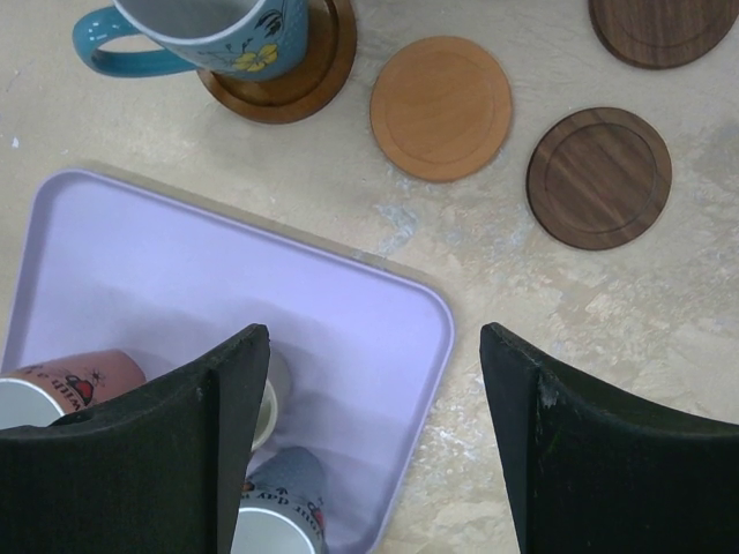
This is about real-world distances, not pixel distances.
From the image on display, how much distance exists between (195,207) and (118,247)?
0.069 m

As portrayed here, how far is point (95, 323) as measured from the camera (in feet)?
1.095

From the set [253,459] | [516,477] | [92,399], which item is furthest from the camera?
[253,459]

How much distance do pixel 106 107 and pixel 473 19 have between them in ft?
0.841

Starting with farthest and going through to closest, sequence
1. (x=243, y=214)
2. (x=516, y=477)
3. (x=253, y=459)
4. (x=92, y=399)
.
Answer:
(x=253, y=459) > (x=243, y=214) > (x=92, y=399) > (x=516, y=477)

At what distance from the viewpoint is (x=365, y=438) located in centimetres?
32.9

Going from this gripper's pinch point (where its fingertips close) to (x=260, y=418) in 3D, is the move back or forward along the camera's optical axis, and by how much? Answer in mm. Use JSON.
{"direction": "forward", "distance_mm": 133}

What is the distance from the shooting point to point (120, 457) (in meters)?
0.064

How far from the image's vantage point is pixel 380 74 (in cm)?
29.0

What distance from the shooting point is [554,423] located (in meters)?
0.088

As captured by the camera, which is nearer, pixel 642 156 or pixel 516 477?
pixel 516 477

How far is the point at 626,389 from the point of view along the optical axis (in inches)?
12.28

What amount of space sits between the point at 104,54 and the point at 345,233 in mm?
167

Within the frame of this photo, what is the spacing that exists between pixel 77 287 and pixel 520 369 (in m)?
0.339

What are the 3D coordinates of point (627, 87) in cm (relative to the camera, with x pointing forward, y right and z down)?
(28.5, 15.9, -12.5)

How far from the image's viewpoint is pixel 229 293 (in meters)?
0.322

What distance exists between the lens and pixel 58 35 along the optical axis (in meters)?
0.309

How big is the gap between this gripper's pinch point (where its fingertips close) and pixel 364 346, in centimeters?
17.3

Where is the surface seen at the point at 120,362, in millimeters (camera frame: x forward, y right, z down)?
(318, -181, 57)

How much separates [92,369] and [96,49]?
7.41 inches

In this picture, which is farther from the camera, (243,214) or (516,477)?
(243,214)

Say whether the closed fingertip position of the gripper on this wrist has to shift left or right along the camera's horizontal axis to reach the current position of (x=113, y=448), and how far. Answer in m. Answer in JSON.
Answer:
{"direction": "left", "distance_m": 0.036}

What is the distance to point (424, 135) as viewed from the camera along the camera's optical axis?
293mm

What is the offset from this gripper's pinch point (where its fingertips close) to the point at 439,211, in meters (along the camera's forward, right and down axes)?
(0.156, 0.043, -0.064)

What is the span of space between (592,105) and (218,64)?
22.6 cm

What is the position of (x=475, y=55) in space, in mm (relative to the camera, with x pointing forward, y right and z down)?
(284, 62, -143)

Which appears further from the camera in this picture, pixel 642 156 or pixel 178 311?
pixel 178 311
